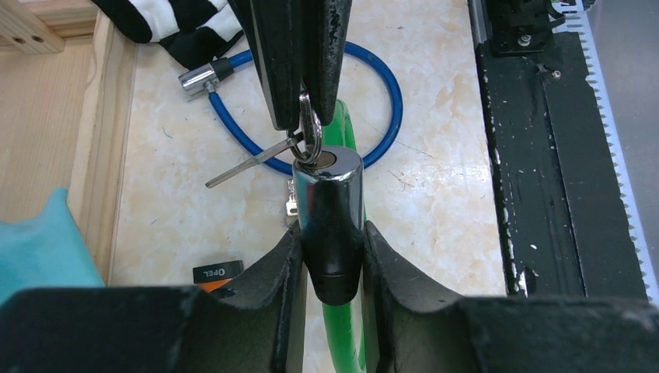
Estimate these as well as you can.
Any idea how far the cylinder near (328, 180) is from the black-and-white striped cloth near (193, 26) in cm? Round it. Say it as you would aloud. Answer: Forty-one centimetres
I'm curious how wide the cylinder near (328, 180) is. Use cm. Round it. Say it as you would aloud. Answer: Two centimetres
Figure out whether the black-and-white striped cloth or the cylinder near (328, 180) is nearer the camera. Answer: The cylinder
